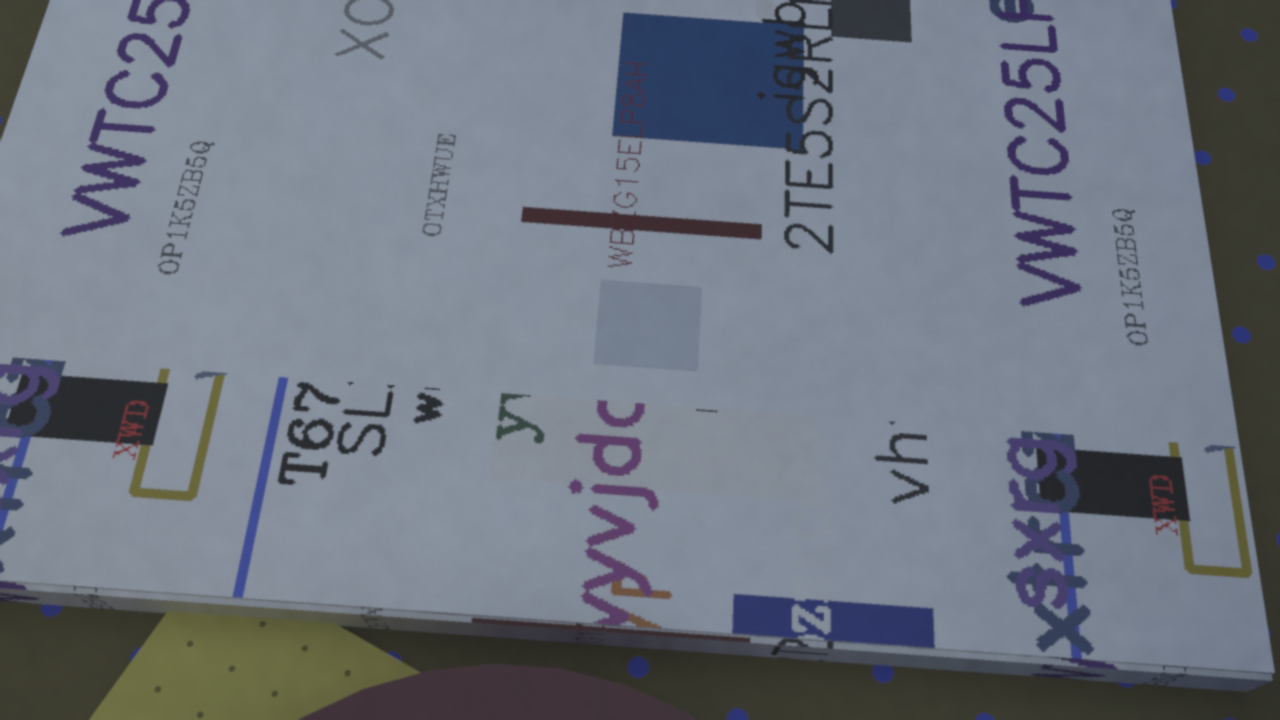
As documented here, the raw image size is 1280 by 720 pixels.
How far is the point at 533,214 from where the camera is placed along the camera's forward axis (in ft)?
0.754

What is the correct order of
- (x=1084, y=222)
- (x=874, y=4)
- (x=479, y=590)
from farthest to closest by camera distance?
(x=874, y=4), (x=1084, y=222), (x=479, y=590)

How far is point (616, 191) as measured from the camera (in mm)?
233

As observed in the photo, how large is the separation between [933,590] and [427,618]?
8.0cm

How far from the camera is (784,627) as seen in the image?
0.650 ft

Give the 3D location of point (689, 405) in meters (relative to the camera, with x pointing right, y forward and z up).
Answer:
(0.008, 0.214, -0.008)

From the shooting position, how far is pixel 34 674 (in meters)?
0.200

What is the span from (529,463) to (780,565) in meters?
0.044

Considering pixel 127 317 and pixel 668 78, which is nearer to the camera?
pixel 127 317

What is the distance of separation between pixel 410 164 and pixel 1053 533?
5.14 inches

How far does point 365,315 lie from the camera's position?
220mm

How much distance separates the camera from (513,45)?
0.247 m

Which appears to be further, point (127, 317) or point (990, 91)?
point (990, 91)

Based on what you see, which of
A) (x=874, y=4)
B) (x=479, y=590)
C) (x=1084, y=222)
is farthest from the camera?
(x=874, y=4)

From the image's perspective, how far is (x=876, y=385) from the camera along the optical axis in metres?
0.217

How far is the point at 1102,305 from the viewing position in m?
0.225

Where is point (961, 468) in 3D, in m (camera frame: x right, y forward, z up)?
(0.054, 0.211, -0.018)

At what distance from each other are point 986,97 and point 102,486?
0.175 metres

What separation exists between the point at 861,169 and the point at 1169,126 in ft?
0.202

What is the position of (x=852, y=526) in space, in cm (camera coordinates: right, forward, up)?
(3.5, 20.6, -2.7)

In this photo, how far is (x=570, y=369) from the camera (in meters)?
0.216
